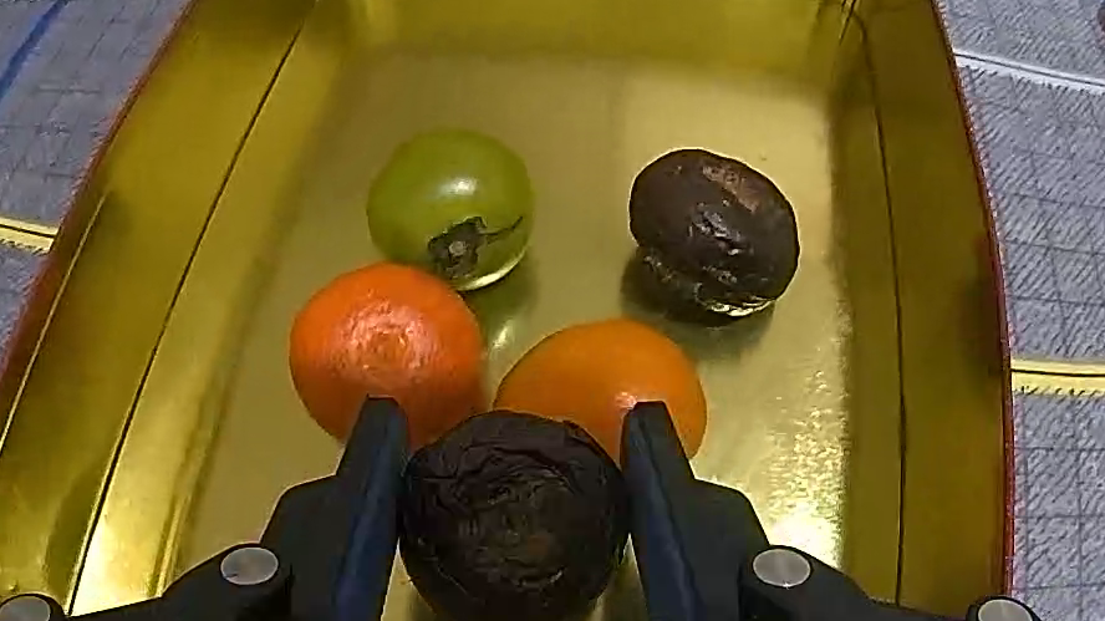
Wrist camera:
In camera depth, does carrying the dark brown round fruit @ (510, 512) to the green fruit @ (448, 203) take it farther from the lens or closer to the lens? farther
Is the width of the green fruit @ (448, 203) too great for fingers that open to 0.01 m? yes
